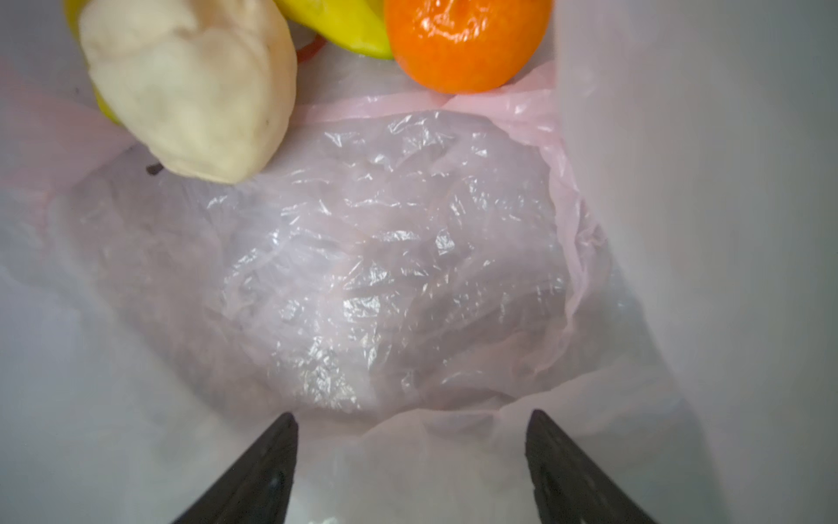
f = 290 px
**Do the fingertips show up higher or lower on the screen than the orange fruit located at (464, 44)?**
Lower

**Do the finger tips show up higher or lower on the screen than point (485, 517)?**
Higher

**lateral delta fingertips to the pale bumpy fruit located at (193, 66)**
Left by 7.3 cm

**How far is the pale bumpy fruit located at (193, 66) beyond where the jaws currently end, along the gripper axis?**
4.9 cm

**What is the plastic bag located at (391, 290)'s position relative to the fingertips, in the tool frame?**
Left by 1.1 cm, up by 1.5 cm, forward by 5.4 cm

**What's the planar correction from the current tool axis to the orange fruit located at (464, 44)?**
Right by 1.7 cm, up by 10.5 cm

